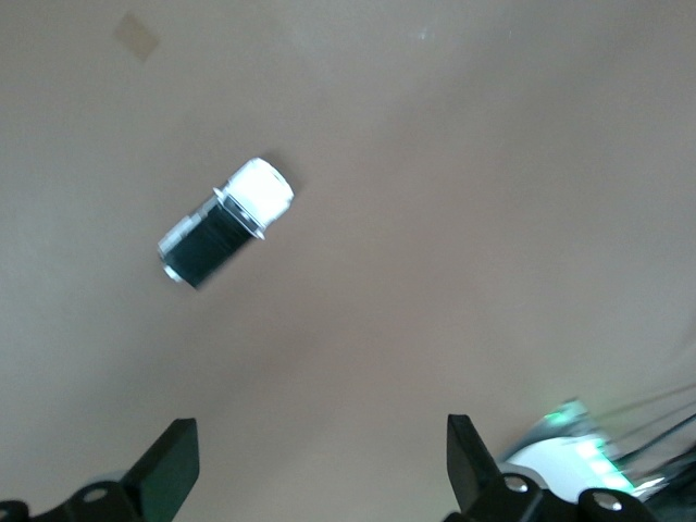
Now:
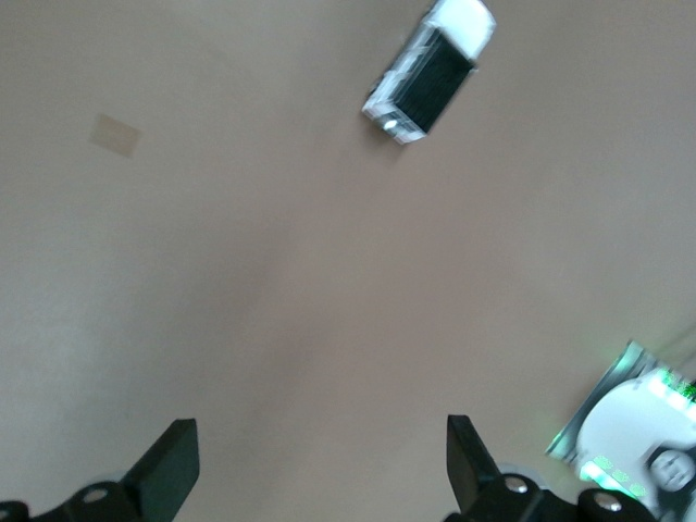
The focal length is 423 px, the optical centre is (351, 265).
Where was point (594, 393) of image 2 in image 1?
[523, 438]
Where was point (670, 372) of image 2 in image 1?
[609, 442]
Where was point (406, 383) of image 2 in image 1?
[343, 366]
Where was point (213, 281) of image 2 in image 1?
[187, 202]
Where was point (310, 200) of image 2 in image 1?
[299, 156]
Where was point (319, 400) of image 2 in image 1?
[254, 355]
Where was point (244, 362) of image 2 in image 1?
[192, 292]
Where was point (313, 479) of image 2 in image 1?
[227, 434]
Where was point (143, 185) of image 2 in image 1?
[148, 90]
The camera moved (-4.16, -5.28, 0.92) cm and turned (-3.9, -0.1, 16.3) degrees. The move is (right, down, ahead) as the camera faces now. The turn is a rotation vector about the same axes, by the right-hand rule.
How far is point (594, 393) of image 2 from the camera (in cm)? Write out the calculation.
Same point in image 1: (523, 438)
Lens distortion: small
With the camera's turn undone = (523, 438) rotated by (3.9, 0.1, -16.3) degrees = (557, 352)
Shift in y = 352 - 393 = -41 px
Pixels from centre = 352 - 265 = 87 px
Depth = (focal length × move down - pixels from centre × move ahead) / shift = (423 × (-5.28) - 87 × 0.92) / (-41) = (-2233.44 - 80.04) / (-41) = -2313.48 / (-41) = 56.4 cm
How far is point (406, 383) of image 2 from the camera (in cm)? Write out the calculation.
Same point in image 1: (343, 366)
Lens distortion: small
With the camera's turn undone = (343, 366) rotated by (3.9, 0.1, -16.3) degrees = (368, 335)
Shift in y = 335 - 383 = -48 px
Pixels from centre = 335 - 265 = 70 px
Depth = (focal length × move down - pixels from centre × move ahead) / shift = (423 × (-5.28) - 70 × 0.92) / (-48) = (-2233.44 - 64.4) / (-48) = -2297.84 / (-48) = 47.9 cm
